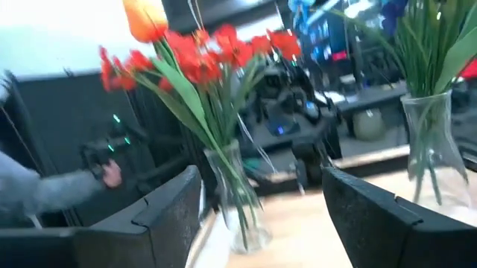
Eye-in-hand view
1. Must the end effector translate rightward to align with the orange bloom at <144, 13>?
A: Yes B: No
B
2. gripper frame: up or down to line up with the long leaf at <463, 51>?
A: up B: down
A
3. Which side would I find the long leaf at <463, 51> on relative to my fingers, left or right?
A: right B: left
A
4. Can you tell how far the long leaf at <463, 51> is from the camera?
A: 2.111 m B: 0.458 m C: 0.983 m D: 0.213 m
D
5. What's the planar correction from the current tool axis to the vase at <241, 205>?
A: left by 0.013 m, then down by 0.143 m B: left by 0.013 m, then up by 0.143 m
A
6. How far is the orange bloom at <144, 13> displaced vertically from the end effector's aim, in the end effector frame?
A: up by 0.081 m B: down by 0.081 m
A
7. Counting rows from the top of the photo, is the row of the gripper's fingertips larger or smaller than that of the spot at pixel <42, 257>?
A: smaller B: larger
A
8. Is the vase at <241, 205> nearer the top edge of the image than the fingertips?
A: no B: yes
A
